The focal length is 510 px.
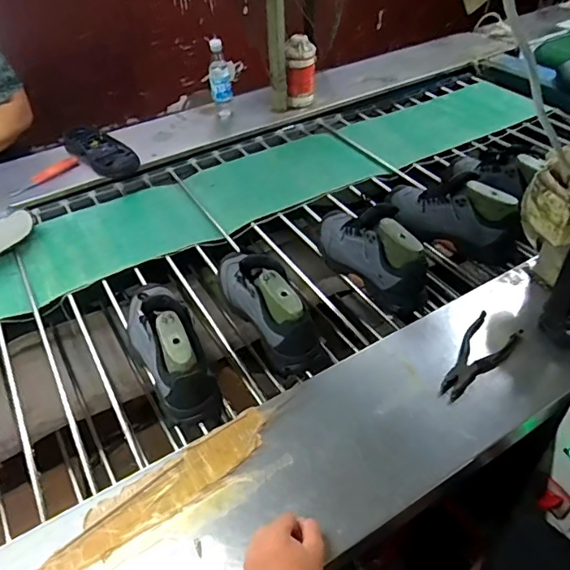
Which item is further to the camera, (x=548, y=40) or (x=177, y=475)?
(x=548, y=40)

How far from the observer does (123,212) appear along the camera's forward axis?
1277 mm

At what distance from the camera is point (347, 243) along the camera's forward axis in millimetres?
1034

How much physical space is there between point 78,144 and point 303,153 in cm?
66.0

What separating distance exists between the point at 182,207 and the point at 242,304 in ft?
1.467

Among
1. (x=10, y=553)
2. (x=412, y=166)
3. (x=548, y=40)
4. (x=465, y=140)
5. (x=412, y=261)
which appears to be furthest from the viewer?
(x=548, y=40)

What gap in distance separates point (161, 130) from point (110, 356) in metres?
0.715

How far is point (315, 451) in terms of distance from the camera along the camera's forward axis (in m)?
0.721

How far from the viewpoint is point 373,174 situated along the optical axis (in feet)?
4.566

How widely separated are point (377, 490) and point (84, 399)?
0.844 metres

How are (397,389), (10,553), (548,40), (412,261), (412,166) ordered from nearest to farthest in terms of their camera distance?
(10,553), (397,389), (412,261), (412,166), (548,40)

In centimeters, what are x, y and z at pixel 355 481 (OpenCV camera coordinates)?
(9.5, 26.6, 68.8)

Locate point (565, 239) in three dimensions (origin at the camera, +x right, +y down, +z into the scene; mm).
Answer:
(453, -74, 820)

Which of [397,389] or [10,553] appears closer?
[10,553]

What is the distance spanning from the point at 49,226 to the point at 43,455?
54.1 cm

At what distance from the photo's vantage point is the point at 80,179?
4.494 ft

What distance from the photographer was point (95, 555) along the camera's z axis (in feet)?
2.076

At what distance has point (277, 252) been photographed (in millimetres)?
1143

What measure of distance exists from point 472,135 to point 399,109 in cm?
28.1

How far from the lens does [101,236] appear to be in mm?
1215

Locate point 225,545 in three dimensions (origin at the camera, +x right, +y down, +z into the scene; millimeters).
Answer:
(-75, 328, 641)

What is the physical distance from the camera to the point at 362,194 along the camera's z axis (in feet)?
4.212
